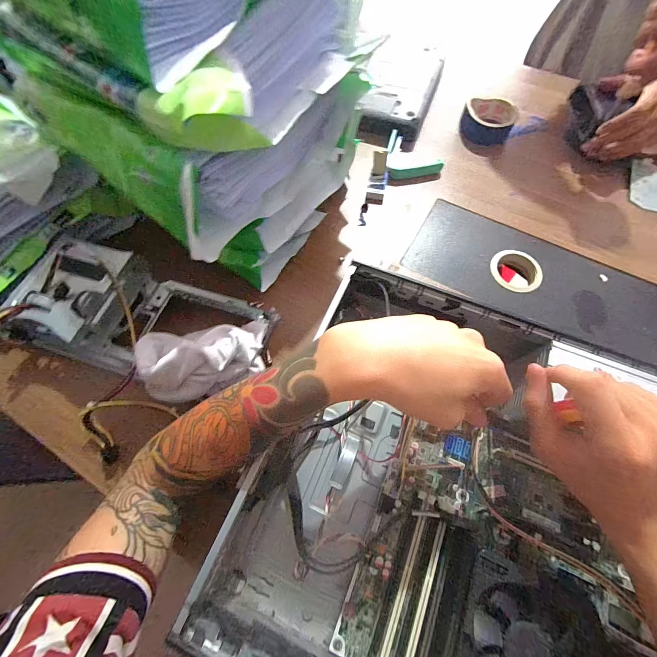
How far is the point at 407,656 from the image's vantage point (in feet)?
0.853

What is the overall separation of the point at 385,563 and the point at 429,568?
0.042 metres

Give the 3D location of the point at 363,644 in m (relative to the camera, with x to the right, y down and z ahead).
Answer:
(0.032, 0.283, 0.268)

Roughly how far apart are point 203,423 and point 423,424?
231mm

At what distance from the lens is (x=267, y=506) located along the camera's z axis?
1.044ft

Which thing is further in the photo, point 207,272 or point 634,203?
point 634,203

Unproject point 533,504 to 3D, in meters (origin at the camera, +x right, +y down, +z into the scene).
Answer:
(0.210, 0.181, 0.306)

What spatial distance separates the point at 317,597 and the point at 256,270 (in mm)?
353

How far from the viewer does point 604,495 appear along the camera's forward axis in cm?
20.0

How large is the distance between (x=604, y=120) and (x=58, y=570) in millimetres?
831

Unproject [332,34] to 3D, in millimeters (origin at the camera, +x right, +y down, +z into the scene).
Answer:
(4, -308, 312)

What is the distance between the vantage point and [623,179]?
0.491 m

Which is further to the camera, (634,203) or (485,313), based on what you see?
(634,203)

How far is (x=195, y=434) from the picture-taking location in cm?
22.9

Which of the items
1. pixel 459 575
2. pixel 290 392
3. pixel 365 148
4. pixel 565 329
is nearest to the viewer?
pixel 290 392

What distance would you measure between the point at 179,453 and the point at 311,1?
0.423 metres

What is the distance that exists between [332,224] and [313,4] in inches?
9.15

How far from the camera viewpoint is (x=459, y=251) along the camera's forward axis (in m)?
0.447

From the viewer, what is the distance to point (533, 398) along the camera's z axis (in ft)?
0.735

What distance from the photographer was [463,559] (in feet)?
0.927

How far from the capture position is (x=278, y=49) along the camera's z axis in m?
0.281

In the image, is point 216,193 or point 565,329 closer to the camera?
point 216,193

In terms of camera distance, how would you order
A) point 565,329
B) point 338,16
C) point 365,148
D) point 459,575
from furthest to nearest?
point 365,148 → point 565,329 → point 338,16 → point 459,575
